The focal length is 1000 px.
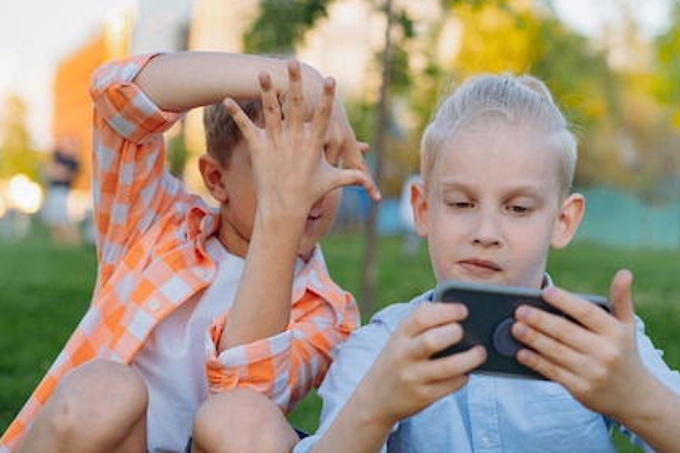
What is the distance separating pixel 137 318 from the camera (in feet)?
7.50

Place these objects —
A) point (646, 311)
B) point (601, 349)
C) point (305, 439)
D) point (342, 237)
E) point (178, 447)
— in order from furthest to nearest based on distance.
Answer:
point (342, 237) > point (646, 311) > point (178, 447) > point (305, 439) > point (601, 349)

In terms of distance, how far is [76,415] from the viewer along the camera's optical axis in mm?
1871

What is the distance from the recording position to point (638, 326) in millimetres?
1948

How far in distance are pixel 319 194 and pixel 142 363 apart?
64 centimetres

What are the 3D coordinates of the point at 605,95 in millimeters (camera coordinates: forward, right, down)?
(33549, 9015, -4445)

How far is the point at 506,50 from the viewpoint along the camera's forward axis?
71.4ft

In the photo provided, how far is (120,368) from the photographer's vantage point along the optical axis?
6.46 feet

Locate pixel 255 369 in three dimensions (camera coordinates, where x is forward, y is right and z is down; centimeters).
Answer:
(205, -17, 29)

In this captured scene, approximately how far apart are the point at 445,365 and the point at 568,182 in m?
0.75

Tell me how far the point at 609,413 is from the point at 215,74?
1.19 meters

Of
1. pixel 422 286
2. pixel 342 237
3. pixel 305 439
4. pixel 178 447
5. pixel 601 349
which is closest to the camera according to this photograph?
pixel 601 349

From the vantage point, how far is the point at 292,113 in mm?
2024

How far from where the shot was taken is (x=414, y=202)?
2130 mm

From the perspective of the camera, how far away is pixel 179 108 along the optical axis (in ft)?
7.72

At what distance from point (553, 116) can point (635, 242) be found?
115 feet

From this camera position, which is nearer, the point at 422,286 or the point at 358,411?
the point at 358,411

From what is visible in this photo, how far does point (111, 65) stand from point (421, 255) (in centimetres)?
1489

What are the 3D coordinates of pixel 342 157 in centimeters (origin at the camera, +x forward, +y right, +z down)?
(235, 1, -16)

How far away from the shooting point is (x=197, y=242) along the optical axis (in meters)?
2.45

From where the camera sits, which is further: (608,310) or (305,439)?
(305,439)

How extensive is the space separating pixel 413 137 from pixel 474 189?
28.8 m
